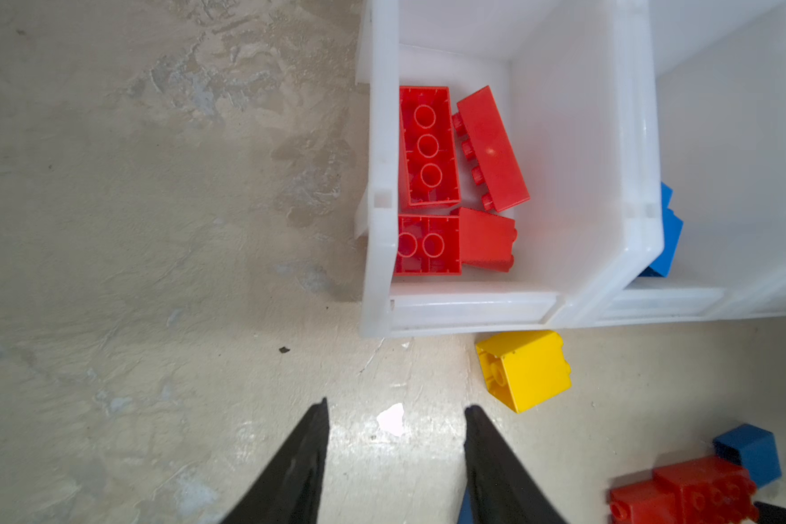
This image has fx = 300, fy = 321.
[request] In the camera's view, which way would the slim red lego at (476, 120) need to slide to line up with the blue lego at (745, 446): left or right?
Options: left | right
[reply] right
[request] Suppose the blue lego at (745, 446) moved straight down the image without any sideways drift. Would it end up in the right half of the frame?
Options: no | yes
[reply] yes
